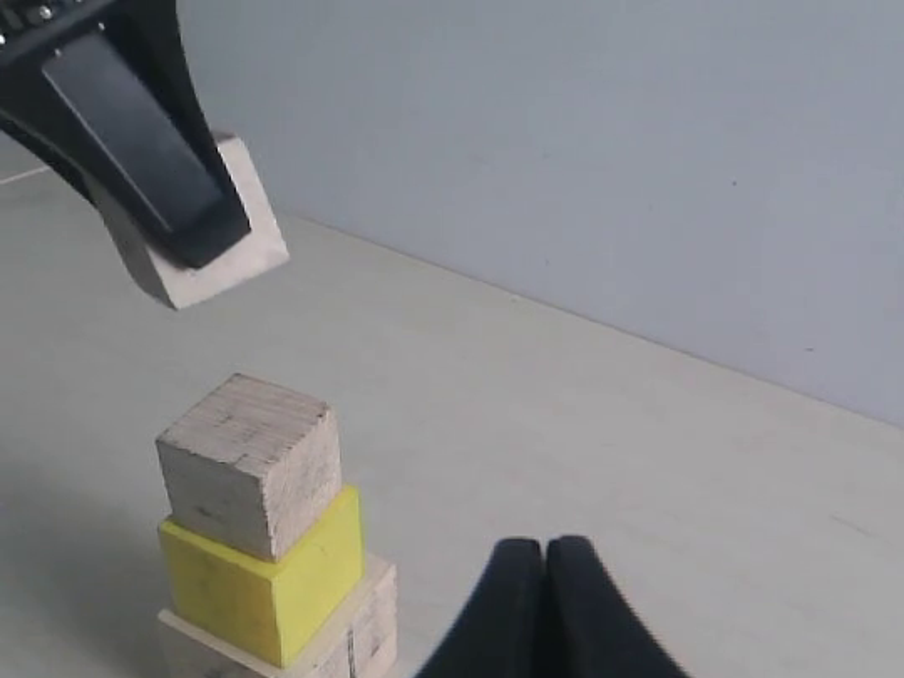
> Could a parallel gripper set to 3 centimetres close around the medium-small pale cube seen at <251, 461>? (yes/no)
No.
